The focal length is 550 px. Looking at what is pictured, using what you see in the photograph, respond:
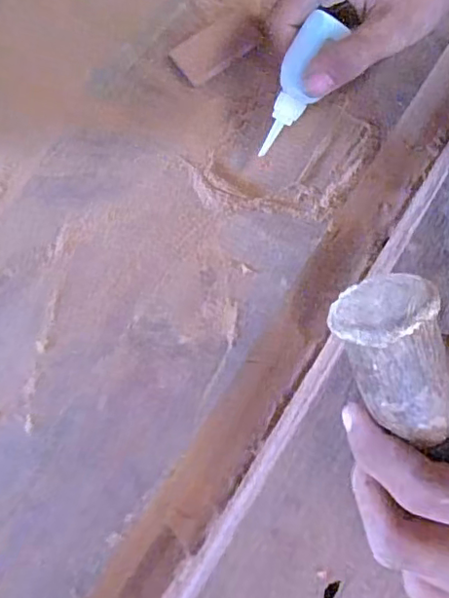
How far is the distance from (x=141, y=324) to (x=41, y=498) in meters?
0.092

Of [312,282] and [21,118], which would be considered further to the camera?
[21,118]

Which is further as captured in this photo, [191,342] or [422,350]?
[191,342]

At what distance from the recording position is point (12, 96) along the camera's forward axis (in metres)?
0.367

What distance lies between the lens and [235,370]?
12.28 inches

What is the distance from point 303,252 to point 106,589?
0.601ft

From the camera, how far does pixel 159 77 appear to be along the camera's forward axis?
34.6 cm

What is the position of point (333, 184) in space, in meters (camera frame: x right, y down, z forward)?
(0.064, -0.067, 0.315)

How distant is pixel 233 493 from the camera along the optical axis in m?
0.305

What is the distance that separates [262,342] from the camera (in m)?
0.312

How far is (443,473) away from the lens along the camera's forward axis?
0.217m

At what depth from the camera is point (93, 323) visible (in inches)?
12.90

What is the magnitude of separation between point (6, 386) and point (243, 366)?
125mm

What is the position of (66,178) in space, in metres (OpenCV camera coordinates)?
(-0.096, -0.076, 0.346)

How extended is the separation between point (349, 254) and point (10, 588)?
0.743 ft

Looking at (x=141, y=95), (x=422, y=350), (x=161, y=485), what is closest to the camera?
(x=422, y=350)

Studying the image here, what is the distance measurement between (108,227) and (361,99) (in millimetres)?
172

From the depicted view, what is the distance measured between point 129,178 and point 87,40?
11.2 centimetres

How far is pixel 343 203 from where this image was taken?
1.031ft

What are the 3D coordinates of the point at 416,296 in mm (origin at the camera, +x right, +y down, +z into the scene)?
(71, -2, 203)

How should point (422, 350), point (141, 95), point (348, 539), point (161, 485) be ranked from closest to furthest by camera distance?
point (422, 350), point (348, 539), point (161, 485), point (141, 95)

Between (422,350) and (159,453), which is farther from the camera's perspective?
(159,453)

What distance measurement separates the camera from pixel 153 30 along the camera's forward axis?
1.159 ft
